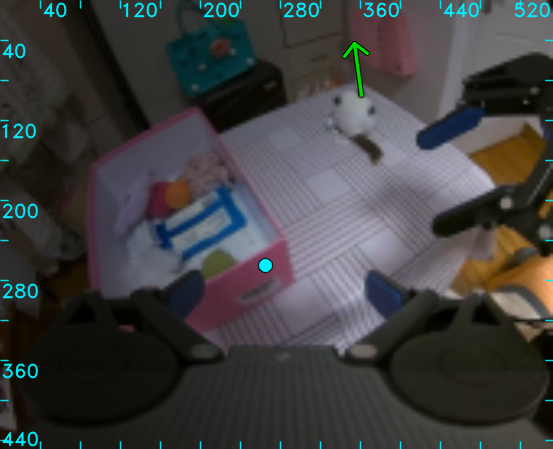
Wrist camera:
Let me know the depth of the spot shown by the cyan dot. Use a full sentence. The camera is separated from the spot shown by the cyan dot by 0.246 metres.
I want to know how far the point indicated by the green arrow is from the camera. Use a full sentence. The camera depth at the point indicated by the green arrow is 0.976 metres.
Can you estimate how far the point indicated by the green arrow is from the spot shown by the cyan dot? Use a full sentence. The straight-line distance between the spot shown by the cyan dot and the point indicated by the green arrow is 1.171 metres.
